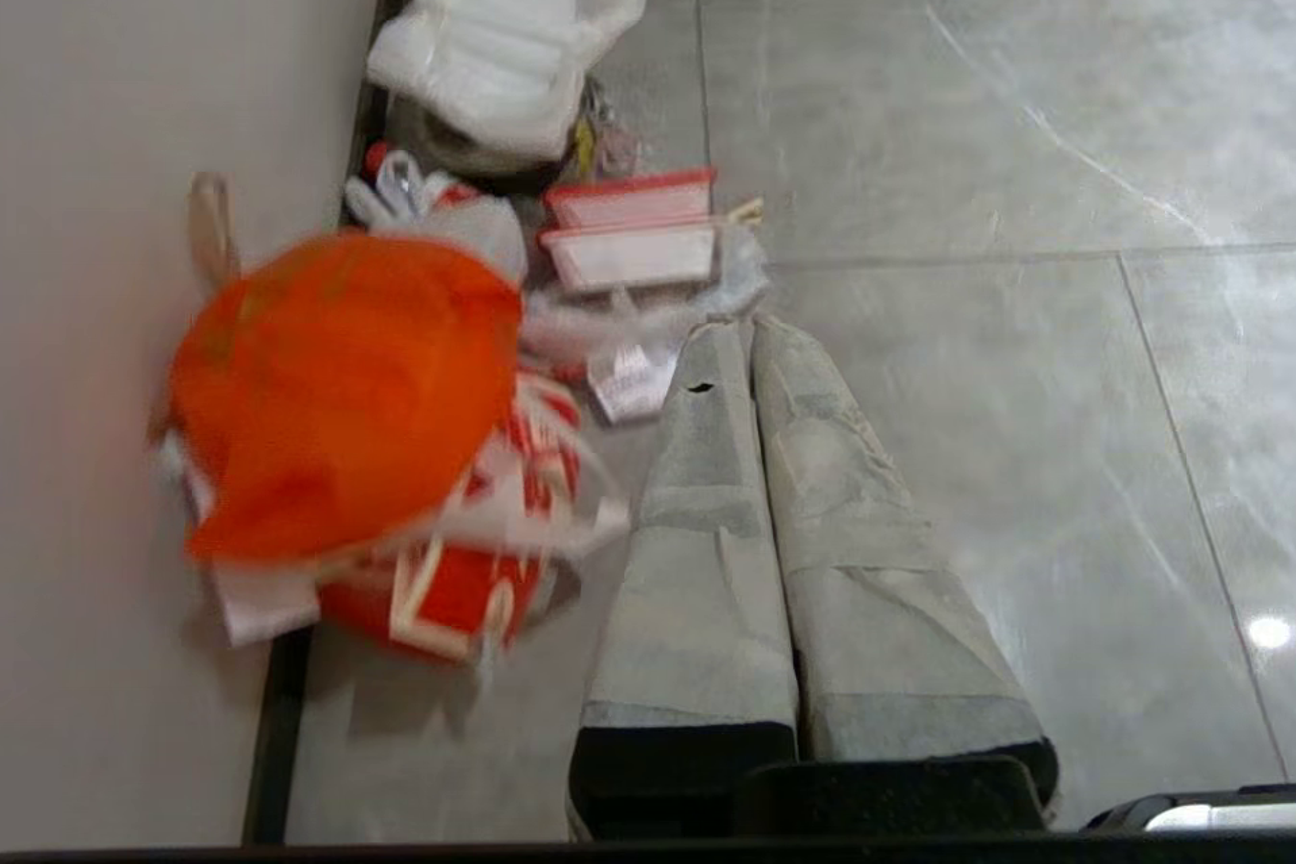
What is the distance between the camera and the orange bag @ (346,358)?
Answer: The orange bag @ (346,358) sits about 0.494 m away.
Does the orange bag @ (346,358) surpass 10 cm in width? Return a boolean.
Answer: True
